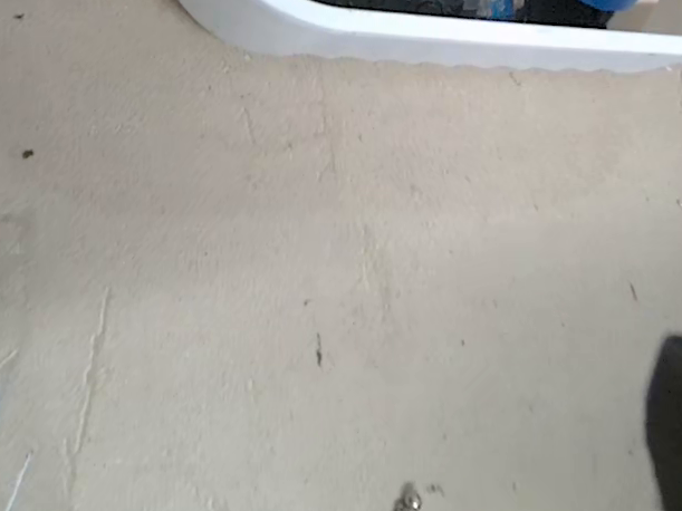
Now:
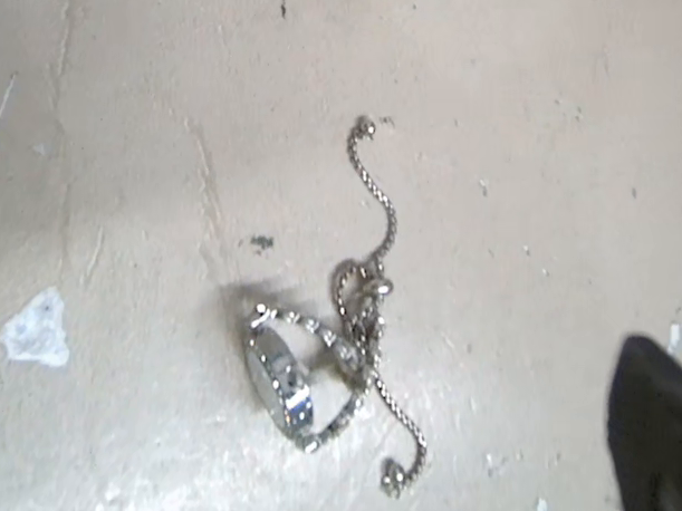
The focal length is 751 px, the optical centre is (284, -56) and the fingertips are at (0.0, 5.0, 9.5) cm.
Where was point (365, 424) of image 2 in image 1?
out of view
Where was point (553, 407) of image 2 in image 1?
out of view
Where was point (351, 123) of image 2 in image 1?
[394, 494]
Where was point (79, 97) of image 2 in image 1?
[96, 478]
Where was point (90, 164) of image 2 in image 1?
out of view
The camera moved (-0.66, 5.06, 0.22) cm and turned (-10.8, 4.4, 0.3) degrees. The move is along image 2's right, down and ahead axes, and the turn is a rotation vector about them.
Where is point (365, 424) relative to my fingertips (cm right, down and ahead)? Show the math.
In image 1: out of view, so can't triangulate
Depth ≈ 21.5 cm
Right of the camera ≈ 2.4 cm
Down from the camera ≈ 12.9 cm
Offset = (right, down, depth) − fingertips = (2.4, 12.9, 21.5) − (0.0, 5.0, 9.5) = (2.4, 7.9, 12.0) cm
Between the fingers? no
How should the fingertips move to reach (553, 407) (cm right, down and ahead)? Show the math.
In image 1: out of view, so can't triangulate
Depth ≈ 24.1 cm
Right of the camera ≈ 8.7 cm
Down from the camera ≈ 14.0 cm
Offset = (right, down, depth) − fingertips = (8.7, 14.0, 24.1) − (0.0, 5.0, 9.5) = (8.7, 9.0, 14.6) cm
Between the fingers? no
